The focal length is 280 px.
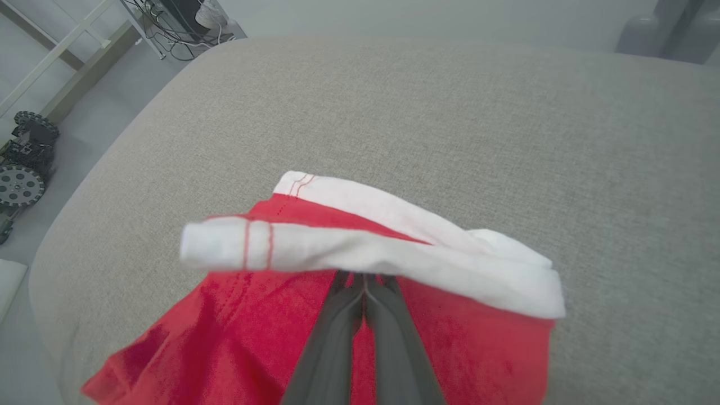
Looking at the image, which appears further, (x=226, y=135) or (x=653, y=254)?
(x=226, y=135)

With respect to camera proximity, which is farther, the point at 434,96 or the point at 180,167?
the point at 180,167

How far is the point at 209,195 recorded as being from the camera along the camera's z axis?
27.0 cm

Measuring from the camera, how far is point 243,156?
27.9cm

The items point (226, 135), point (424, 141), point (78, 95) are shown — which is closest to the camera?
point (424, 141)

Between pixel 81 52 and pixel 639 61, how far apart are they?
2403 mm

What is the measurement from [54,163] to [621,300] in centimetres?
207.3

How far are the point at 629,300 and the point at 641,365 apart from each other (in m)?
0.028

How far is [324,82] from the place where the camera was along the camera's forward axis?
288 millimetres

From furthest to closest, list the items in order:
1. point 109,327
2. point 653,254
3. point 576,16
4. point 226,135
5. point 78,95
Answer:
point 78,95
point 576,16
point 226,135
point 109,327
point 653,254

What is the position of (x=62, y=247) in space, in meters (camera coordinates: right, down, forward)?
(-0.387, 0.031, 0.344)

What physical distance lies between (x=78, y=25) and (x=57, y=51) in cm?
18.8

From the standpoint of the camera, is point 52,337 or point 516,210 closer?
point 516,210

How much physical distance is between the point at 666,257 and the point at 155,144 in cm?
49.3

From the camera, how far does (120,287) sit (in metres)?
0.265

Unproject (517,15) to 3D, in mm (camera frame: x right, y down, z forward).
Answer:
(250, -330, 421)

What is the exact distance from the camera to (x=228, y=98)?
33.8 cm

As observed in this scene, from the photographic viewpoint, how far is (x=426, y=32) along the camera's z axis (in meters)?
0.522

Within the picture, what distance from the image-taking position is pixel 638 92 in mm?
173

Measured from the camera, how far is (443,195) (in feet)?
0.590

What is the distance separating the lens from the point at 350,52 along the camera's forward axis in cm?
30.0

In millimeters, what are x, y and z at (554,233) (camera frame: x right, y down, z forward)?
(105, 5, 146)

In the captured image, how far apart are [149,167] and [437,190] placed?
0.355 m
